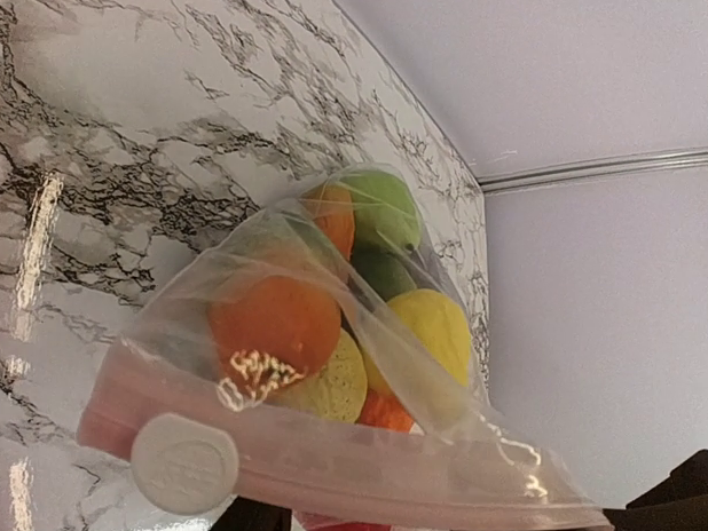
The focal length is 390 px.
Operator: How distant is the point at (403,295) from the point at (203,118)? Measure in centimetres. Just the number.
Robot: 16.9
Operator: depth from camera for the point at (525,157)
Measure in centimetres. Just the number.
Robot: 73.2
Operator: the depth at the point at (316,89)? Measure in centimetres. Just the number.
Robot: 32.7
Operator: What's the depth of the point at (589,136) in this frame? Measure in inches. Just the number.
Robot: 24.6
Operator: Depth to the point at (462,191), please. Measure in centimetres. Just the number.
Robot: 66.6
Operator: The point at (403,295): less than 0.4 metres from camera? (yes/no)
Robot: yes
